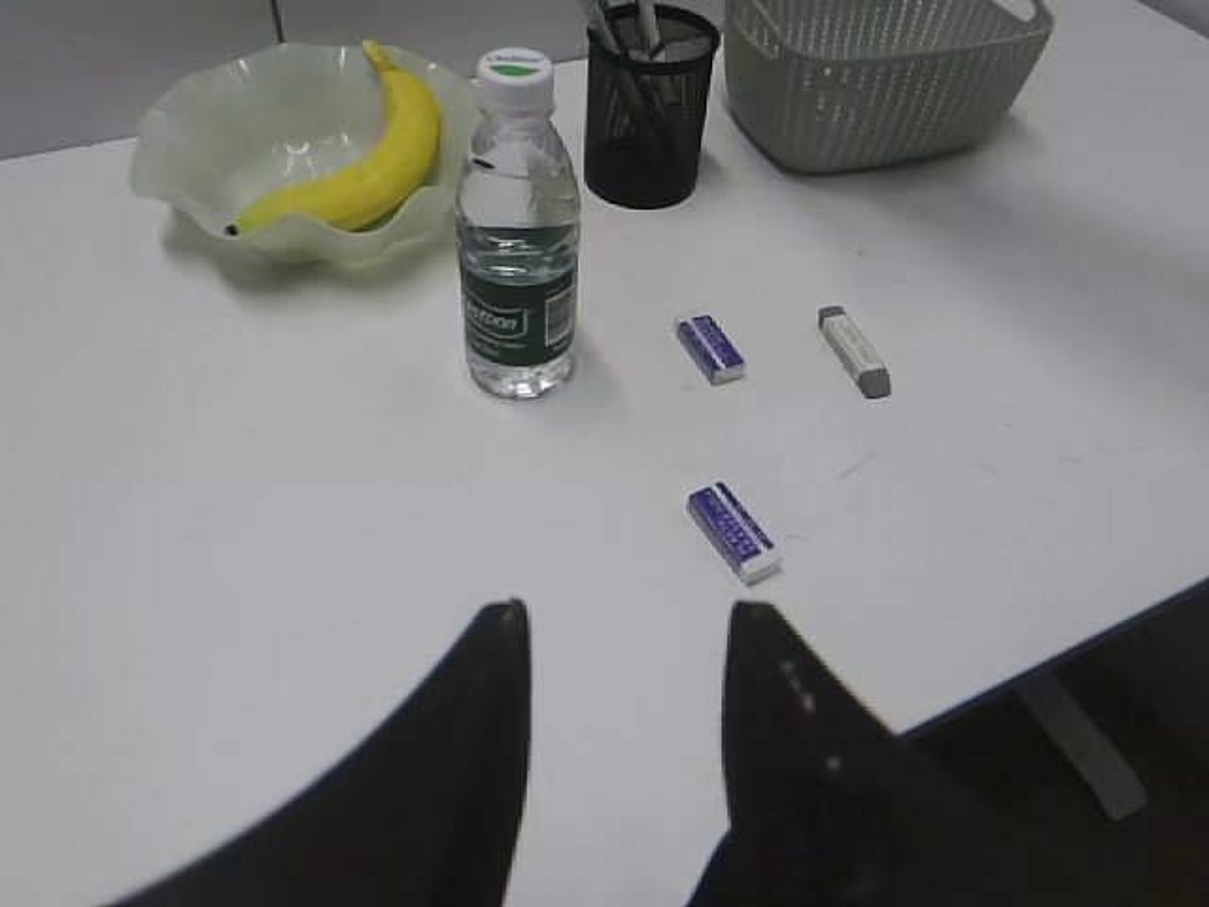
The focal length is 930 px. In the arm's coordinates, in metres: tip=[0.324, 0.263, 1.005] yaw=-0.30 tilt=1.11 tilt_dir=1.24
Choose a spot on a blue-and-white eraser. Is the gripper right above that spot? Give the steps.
Blue-and-white eraser: at (745, 547)
Where the gripper would land: below the picture
Offset right in the picture ~ 0.076 m
Offset up in the picture ~ 0.183 m
Picture right, in the arm's axes = (cos(yaw), sin(yaw)) = (cos(-0.30), sin(-0.30)) = (0.955, -0.296)
Picture up, in the arm's axes = (-sin(yaw), cos(yaw)) = (0.296, 0.955)
Move = offset right * picture right + offset up * picture up = 0.076 * (0.955, -0.296) + 0.183 * (0.296, 0.955) = (0.127, 0.152) m
Goal = tip + move = (0.324, 0.263) + (0.127, 0.152) = (0.451, 0.415) m
Length of the move = sqrt(0.127**2 + 0.152**2) = 0.198 m
Lined up (within 0.02 m)? 0.198 >= 0.02, so no
